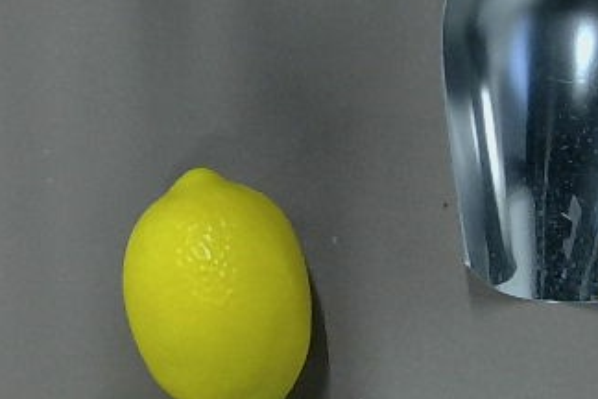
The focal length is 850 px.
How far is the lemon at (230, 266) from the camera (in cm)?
29.5
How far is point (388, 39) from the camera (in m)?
0.341
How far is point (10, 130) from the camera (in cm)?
35.7
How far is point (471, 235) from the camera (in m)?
0.320
